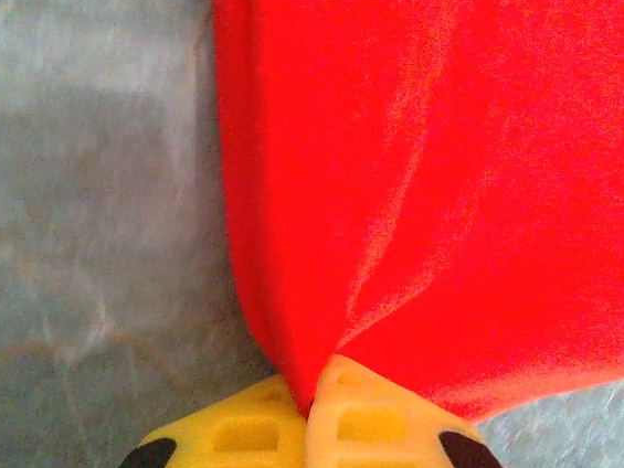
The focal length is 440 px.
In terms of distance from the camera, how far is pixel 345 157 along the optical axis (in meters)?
0.091

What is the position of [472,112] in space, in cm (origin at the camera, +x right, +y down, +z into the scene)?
(4.0, -3.1, 10.8)

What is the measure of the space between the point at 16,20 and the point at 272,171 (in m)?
0.048

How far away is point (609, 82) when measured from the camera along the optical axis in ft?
0.406

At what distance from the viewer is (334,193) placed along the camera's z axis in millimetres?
91

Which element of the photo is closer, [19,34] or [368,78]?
[19,34]

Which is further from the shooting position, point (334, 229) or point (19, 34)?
point (334, 229)

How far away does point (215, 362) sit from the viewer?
0.092 meters

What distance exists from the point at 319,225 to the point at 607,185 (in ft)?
0.317

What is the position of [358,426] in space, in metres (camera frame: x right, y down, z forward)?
(0.008, 0.032, 0.073)

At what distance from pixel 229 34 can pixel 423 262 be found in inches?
2.65

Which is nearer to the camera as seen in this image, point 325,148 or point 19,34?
point 19,34

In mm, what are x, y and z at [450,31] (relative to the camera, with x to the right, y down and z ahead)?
(32, -48, 101)

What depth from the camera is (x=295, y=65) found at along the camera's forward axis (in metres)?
0.084

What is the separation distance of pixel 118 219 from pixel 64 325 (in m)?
0.021

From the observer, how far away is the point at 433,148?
10.5 centimetres

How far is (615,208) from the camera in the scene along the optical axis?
5.23 inches

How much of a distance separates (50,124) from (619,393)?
8.27 inches

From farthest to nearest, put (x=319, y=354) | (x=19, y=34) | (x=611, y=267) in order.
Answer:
(x=611, y=267), (x=319, y=354), (x=19, y=34)

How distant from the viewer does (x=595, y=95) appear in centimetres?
12.3

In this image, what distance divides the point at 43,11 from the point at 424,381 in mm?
111

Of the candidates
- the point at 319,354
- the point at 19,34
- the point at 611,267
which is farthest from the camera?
the point at 611,267

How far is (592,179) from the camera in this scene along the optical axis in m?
0.128
